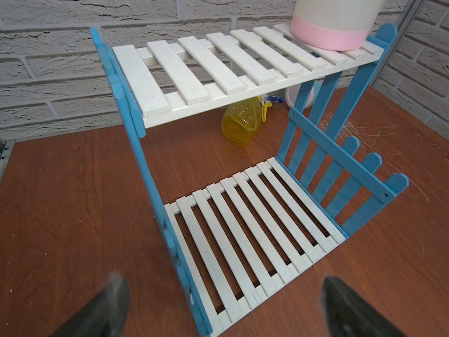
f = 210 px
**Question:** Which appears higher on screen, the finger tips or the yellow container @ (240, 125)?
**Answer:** the yellow container @ (240, 125)

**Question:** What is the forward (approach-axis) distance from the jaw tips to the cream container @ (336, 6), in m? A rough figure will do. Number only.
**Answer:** 0.17

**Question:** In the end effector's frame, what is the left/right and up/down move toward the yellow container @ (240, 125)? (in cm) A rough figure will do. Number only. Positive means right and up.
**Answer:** [+3, -5]

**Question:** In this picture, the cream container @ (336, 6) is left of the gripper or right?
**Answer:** right

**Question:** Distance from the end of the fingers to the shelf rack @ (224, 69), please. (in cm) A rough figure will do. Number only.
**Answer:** 15

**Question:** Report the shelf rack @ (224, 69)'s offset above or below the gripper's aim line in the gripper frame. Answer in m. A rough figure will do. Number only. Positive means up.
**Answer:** +0.08

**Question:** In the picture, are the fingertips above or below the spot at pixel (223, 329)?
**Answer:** above

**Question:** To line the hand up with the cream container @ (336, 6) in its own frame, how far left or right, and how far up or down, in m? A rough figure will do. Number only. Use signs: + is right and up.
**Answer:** [+0.10, +0.13]

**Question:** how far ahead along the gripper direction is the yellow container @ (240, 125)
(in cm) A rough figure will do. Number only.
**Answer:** 42

